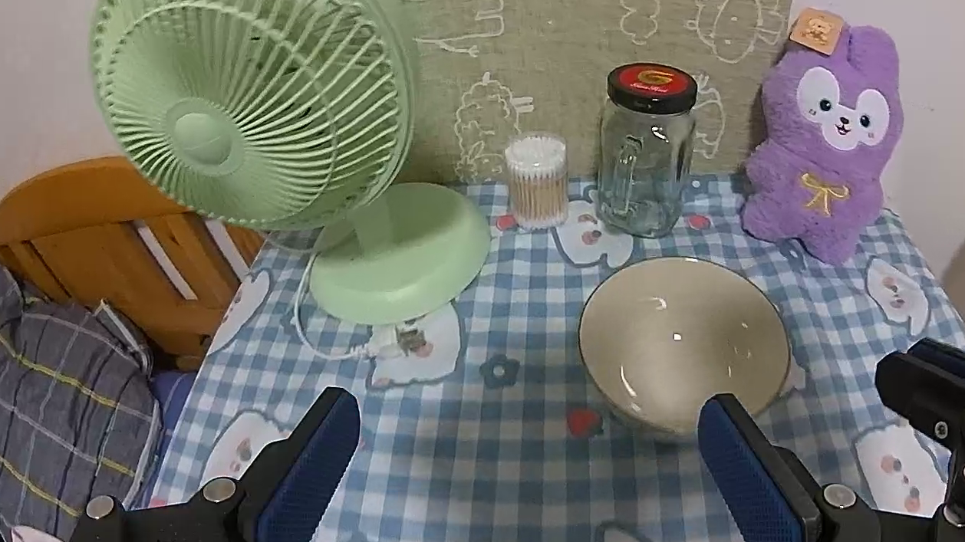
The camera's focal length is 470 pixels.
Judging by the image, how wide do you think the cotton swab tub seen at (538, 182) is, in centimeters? 5 cm
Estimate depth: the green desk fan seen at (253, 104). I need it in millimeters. 184 mm
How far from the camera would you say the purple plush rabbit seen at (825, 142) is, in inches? 13 in
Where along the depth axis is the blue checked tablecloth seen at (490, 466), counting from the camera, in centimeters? 28 cm
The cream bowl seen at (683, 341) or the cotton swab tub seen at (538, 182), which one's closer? The cream bowl
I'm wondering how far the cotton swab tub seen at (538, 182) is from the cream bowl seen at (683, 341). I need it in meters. 0.18 m
